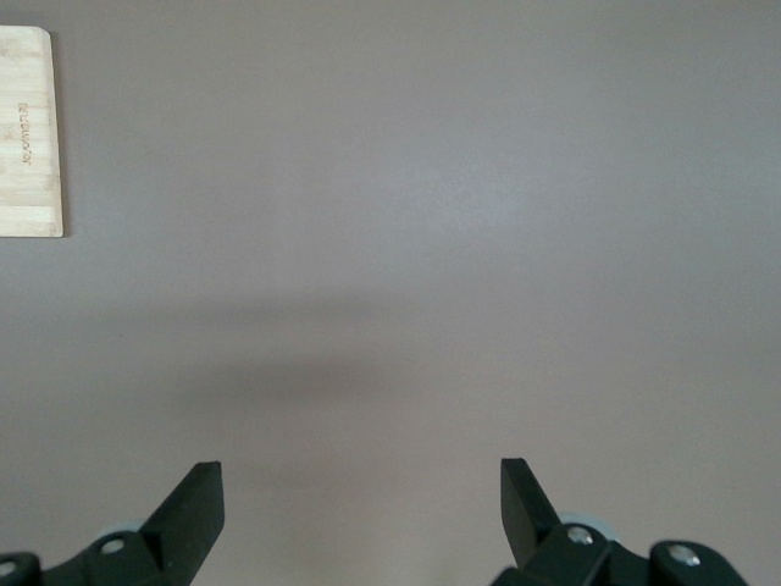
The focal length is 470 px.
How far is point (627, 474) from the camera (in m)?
0.621
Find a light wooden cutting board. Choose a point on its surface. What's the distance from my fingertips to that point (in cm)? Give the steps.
Where the fingertips would meet: at (362, 466), depth ≈ 16.4 cm
Light wooden cutting board: at (31, 200), depth ≈ 55.7 cm
Forward = object depth − fingertip depth = 55.7 − 16.4 = 39.3 cm
Right of the fingertips ≈ -42.1 cm
Down from the fingertips ≈ -17.2 cm
Straight-line distance = √(forward² + right² + down²) = √(39.3² + (-42.1)² + (-17.2)²) = 60.1 cm
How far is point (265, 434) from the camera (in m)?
0.609
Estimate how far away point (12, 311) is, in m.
0.586
